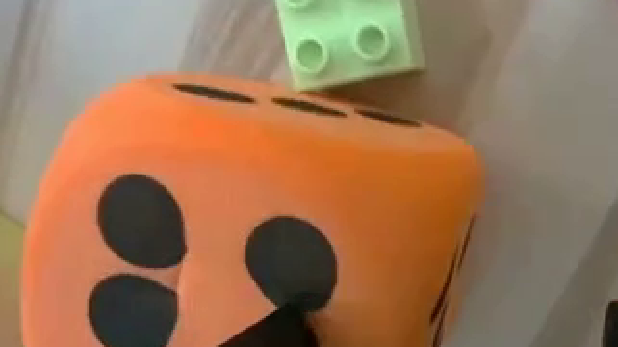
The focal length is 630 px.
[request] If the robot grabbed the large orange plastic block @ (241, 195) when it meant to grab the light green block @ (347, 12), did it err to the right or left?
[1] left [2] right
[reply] 1
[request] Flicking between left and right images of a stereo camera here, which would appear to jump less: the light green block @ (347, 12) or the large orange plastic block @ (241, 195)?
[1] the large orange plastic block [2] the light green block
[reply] 2
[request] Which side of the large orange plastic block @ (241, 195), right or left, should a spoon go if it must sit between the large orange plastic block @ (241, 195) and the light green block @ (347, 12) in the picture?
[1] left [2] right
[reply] 2
